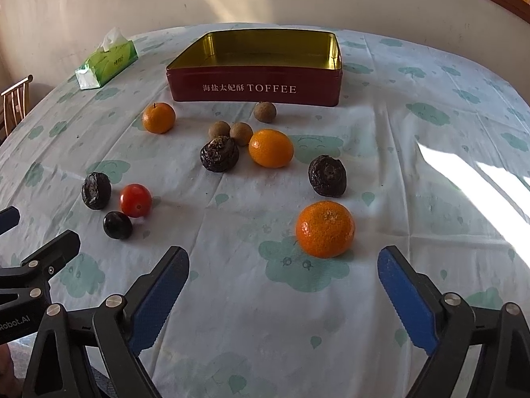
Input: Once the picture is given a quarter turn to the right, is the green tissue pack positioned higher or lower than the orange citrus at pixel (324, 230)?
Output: higher
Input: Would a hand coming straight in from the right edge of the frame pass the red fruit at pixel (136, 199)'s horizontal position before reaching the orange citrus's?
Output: no
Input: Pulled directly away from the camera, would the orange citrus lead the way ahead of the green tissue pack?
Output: no
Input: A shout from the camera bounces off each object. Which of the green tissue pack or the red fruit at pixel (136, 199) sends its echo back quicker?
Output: the red fruit
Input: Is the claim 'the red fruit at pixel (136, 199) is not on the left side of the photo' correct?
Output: no
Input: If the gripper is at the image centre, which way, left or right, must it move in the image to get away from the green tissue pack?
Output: right
